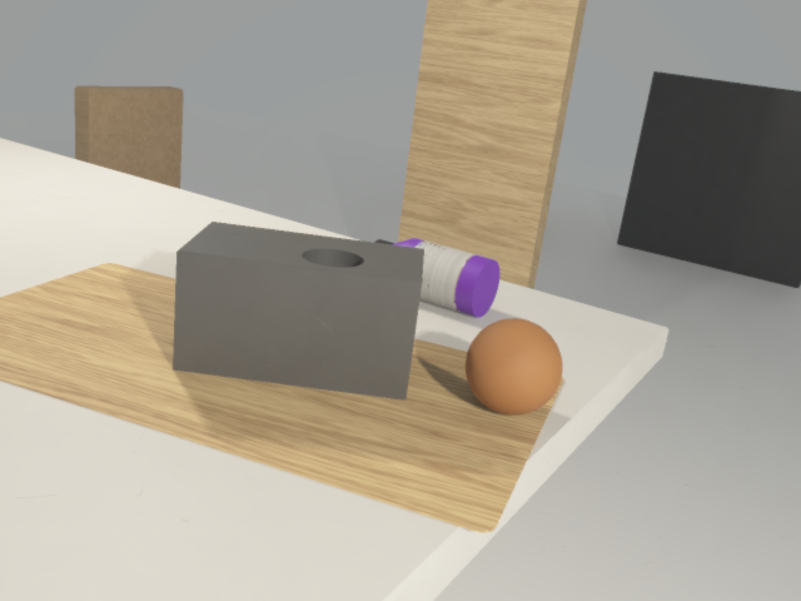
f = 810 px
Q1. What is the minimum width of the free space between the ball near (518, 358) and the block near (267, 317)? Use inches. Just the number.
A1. 1.3

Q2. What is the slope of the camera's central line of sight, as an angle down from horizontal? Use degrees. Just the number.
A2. 19

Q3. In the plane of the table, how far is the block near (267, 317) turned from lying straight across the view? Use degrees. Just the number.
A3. 3

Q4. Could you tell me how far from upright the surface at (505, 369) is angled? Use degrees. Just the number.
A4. 16

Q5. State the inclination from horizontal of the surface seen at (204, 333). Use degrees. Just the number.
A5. 90

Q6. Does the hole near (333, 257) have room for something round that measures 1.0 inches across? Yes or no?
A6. Yes

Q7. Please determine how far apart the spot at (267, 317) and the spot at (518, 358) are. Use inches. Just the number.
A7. 5.7

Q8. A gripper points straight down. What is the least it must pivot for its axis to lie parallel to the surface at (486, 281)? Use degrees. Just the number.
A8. 0

